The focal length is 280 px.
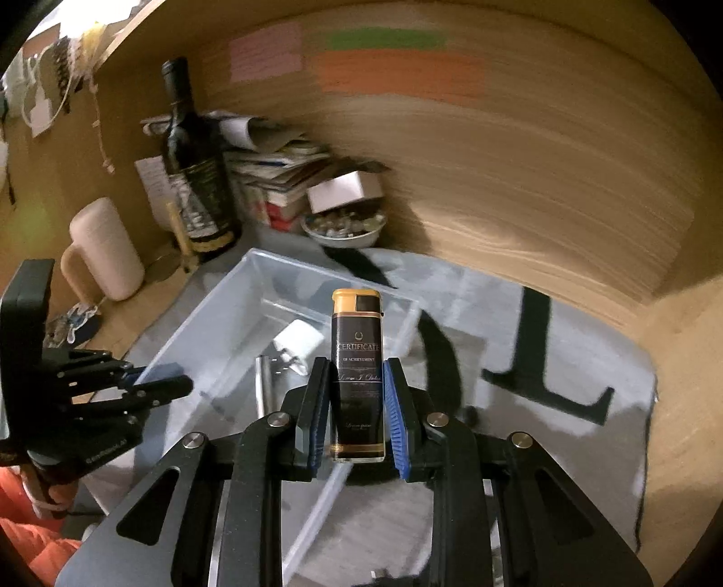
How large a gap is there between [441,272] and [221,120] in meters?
0.32

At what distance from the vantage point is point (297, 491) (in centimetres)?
17.1

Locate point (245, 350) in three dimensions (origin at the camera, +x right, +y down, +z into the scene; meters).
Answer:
(-0.107, 0.050, 0.258)

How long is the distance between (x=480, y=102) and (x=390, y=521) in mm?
396

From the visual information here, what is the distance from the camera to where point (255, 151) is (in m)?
0.30

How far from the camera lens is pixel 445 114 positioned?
252 millimetres

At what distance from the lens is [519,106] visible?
0.663 feet

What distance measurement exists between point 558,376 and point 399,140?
32.7cm

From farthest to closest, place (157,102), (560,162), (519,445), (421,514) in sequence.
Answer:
(157,102), (560,162), (421,514), (519,445)

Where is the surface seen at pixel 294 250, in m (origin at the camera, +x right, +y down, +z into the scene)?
(-0.073, -0.061, 0.334)

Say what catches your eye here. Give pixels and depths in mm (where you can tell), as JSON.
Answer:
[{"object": "clear bin", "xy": [217, 311]}, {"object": "lighter", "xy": [356, 375], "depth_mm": 115}]

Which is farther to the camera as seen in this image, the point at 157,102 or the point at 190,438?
the point at 157,102

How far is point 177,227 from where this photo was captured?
1.149 feet

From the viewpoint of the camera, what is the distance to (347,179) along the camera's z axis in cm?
29.9

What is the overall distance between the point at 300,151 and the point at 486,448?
0.36 meters

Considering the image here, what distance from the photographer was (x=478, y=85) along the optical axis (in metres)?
0.21

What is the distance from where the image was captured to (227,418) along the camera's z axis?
209 mm

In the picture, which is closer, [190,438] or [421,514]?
[190,438]
